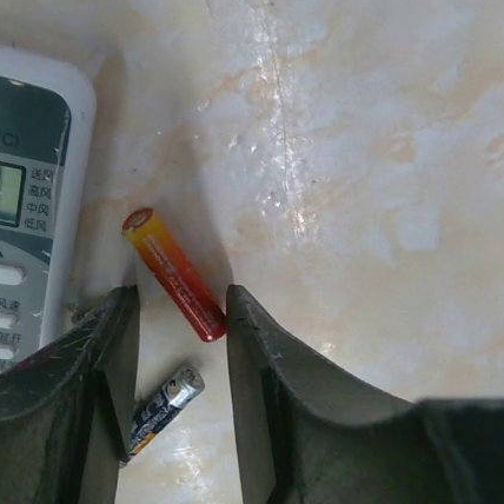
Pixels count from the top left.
Is the gripper lined up with the orange-red battery near (159, 250) to within 3.5 centimetres? (Y/N)
Answer:
Y
